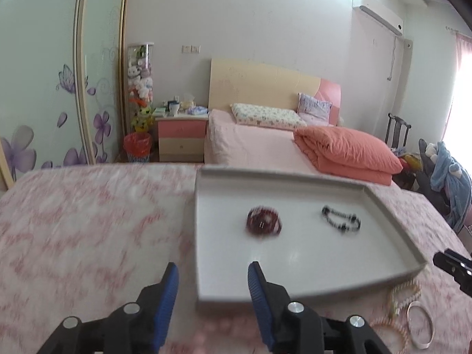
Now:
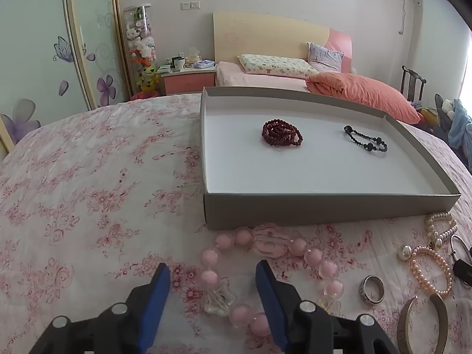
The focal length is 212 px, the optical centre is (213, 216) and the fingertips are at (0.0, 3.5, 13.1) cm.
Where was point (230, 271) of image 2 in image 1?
[214, 349]
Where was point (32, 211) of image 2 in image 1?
[39, 272]
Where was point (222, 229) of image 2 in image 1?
[208, 318]
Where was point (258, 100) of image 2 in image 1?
[245, 182]
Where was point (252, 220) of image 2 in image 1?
[232, 312]
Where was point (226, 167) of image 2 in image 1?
[213, 259]
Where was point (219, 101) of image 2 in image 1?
[211, 182]
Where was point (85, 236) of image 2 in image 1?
[95, 310]
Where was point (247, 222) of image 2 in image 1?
[228, 314]
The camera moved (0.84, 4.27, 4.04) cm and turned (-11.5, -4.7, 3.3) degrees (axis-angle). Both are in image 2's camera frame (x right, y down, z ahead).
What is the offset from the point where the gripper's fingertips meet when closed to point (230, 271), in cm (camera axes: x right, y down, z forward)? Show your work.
Same point in image 1: (214, 349)
Lens distortion: too large to triangulate
Depth ≈ 12.6 cm
Right of the camera = (x - centre x) × depth / focal length = (230 - 213) × 12.6 / 212 = 1.0 cm
Down from the camera = (y - centre y) × depth / focal length = (271 - 216) × 12.6 / 212 = 3.3 cm
From the fingertips = (right, down, depth) - fingertips = (1.0, 3.3, 12.6) - (0.0, 3.5, 13.1) = (1.0, -0.2, -0.5) cm
Between the fingers? yes
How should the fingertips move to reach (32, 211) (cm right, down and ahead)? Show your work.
Same point in image 1: (39, 272)
Lens distortion: too large to triangulate
Depth ≈ 16.4 cm
Right of the camera ≈ -19.4 cm
Down from the camera ≈ -0.6 cm
From the fingertips = (right, down, depth) - fingertips = (-19.4, -0.6, 16.4) - (0.0, 3.5, 13.1) = (-19.4, -4.1, 3.3) cm
Between the fingers? no
